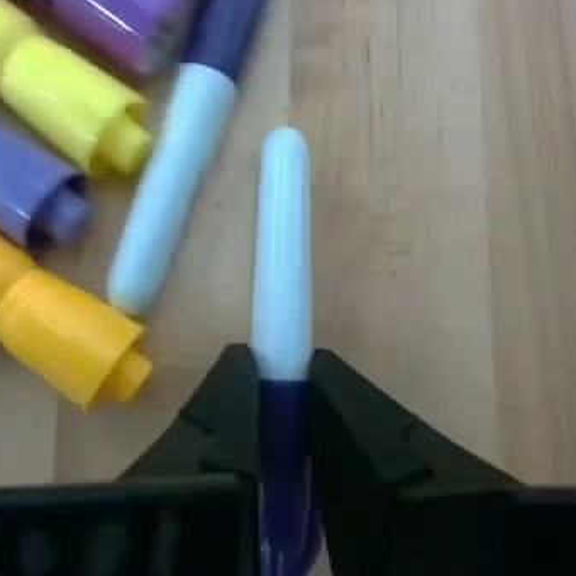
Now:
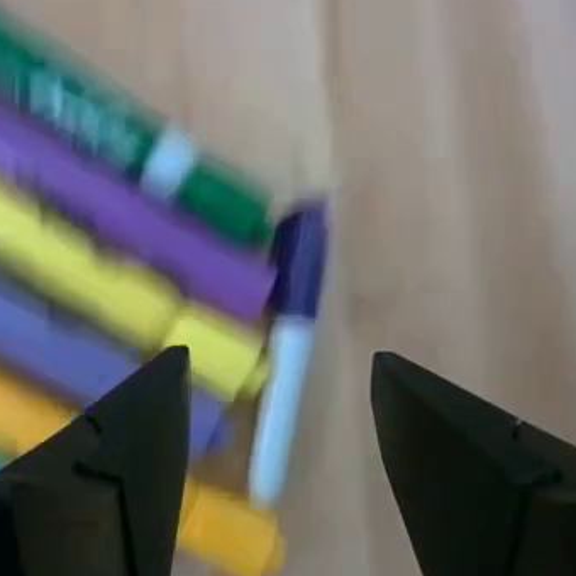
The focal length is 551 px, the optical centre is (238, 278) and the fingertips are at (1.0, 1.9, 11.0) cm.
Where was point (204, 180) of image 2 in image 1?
out of view
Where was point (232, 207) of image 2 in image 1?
out of view
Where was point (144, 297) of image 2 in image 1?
out of view
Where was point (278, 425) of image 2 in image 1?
[158, 217]
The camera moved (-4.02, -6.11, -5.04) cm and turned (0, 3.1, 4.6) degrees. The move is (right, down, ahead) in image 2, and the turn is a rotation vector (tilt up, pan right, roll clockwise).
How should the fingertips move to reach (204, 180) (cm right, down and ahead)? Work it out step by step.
In image 1: out of view, so can't triangulate
Depth ≈ 15.6 cm
Right of the camera = (x − centre x) × depth / focal length = (204 − 238) × 15.6 / 551 = -1.0 cm
Down from the camera = (y − centre y) × depth / focal length = (180 − 278) × 15.6 / 551 = -2.8 cm
Offset = (right, down, depth) − fingertips = (-1.0, -2.8, 15.6) − (1.0, 1.9, 11.0) = (-2.0, -4.7, 4.6) cm
Between the fingers? no
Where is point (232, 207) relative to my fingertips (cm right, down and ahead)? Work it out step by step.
In image 1: out of view, so can't triangulate
Depth ≈ 15.7 cm
Right of the camera = (x − centre x) × depth / focal length = (232 − 238) × 15.7 / 551 = -0.2 cm
Down from the camera = (y − centre y) × depth / focal length = (207 − 278) × 15.7 / 551 = -2.0 cm
Offset = (right, down, depth) − fingertips = (-0.2, -2.0, 15.7) − (1.0, 1.9, 11.0) = (-1.2, -3.9, 4.7) cm
Between the fingers? no
